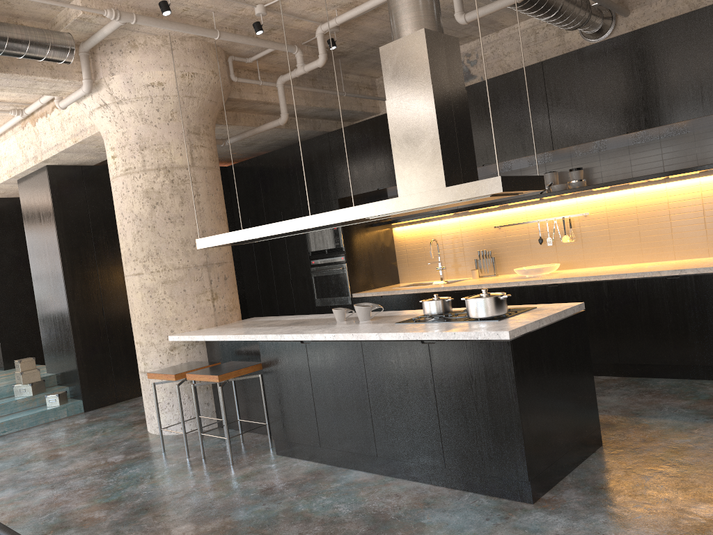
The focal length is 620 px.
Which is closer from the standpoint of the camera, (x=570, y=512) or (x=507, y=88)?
(x=570, y=512)

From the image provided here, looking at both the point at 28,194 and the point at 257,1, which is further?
the point at 28,194

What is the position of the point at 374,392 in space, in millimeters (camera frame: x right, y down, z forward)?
(115, 812, 4011)

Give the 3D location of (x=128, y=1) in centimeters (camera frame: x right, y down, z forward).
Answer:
(-189, -220, 512)

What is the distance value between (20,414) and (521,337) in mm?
6238

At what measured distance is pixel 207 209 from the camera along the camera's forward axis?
6.01 m

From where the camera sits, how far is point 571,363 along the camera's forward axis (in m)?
3.81

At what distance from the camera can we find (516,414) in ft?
10.9

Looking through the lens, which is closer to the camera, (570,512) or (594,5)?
(570,512)

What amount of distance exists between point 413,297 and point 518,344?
3.84m

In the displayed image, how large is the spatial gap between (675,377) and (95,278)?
6.54 m

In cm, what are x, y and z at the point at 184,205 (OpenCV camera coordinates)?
(-163, -58, 585)

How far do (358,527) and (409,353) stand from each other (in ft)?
3.38

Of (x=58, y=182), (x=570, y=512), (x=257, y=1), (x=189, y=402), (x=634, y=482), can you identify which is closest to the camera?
(x=570, y=512)

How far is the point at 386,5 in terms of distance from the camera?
5980 millimetres

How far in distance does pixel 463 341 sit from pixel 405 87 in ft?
5.41

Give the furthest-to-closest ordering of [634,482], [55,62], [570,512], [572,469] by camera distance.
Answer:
[55,62] > [572,469] > [634,482] > [570,512]

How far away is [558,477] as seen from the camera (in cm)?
356

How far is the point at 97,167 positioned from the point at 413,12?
541 centimetres

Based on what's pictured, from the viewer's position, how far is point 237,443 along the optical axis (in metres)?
5.27

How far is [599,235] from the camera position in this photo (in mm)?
6675

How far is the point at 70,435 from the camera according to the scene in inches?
252

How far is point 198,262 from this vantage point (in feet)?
19.3
